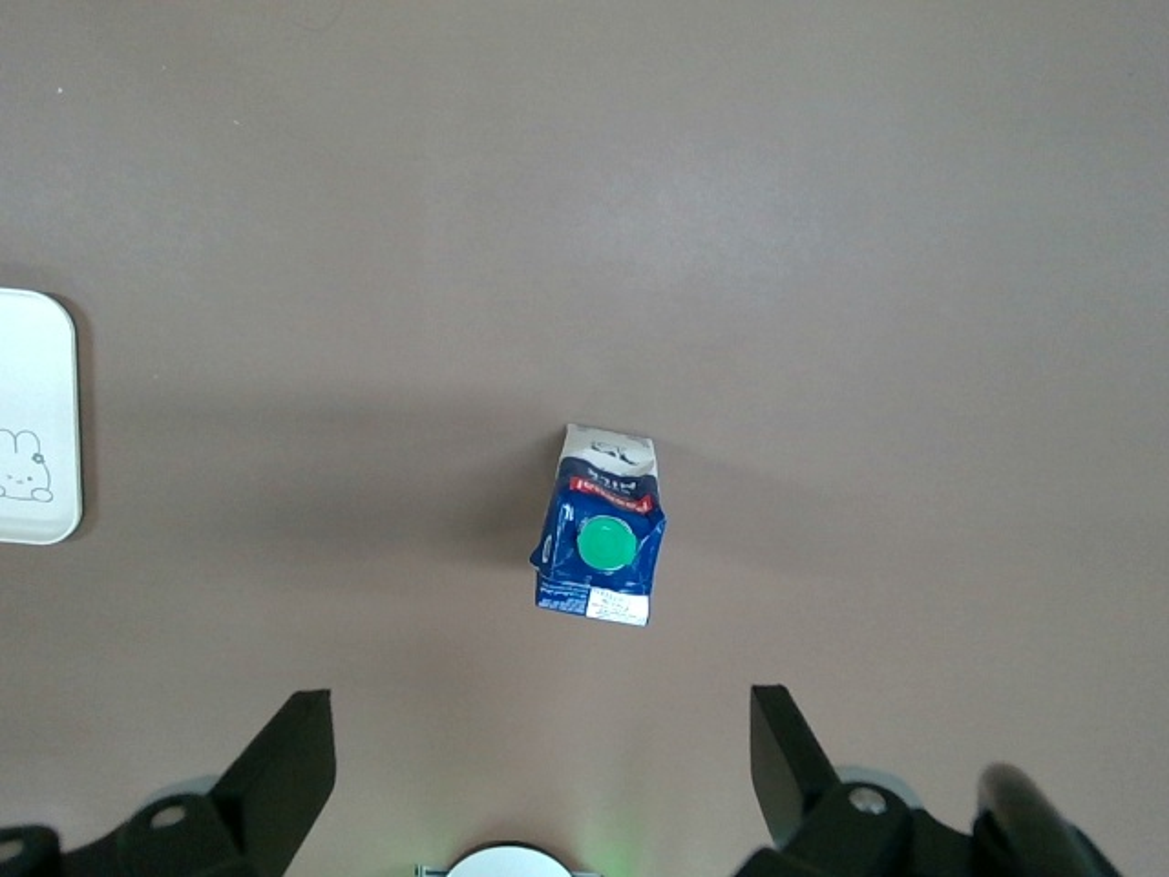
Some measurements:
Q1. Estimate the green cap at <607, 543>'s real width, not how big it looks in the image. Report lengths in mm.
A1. 35 mm

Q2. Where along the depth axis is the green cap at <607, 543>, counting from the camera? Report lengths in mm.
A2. 420 mm

